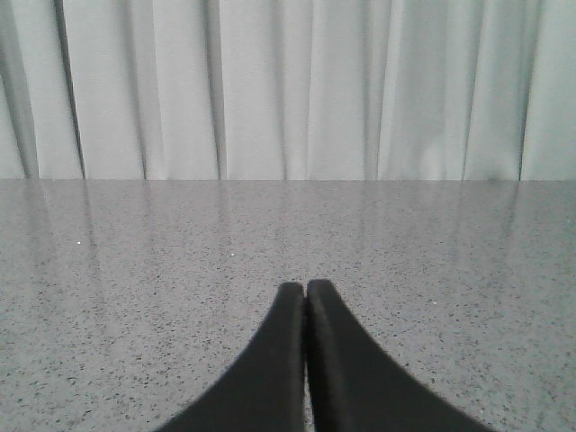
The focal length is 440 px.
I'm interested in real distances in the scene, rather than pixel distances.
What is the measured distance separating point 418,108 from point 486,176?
16.4 cm

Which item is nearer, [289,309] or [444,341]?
[289,309]

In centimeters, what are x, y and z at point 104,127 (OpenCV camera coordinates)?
(-29.4, -11.7, 75.7)

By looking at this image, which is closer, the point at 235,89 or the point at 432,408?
the point at 432,408

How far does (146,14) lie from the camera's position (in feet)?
2.35

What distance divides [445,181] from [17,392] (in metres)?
0.66

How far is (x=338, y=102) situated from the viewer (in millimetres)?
725

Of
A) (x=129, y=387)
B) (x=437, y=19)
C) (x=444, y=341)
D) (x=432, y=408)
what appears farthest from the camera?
(x=437, y=19)

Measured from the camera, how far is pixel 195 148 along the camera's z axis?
2.482 ft

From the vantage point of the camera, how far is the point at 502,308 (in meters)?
0.37

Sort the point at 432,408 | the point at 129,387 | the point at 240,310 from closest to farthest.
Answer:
the point at 432,408, the point at 129,387, the point at 240,310

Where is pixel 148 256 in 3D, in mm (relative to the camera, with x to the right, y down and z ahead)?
(-138, 64, 473)

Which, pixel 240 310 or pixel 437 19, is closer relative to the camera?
pixel 240 310

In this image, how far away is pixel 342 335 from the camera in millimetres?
88

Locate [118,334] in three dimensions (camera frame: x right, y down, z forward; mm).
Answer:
(-122, 105, 340)

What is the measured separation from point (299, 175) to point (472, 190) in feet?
0.91

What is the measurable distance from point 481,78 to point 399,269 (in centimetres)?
42.3

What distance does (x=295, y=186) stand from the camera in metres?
0.72

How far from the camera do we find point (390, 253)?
1.530 feet

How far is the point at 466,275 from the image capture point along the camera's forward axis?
16.52 inches

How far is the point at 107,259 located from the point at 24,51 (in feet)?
1.57

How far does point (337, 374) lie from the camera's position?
0.07 meters
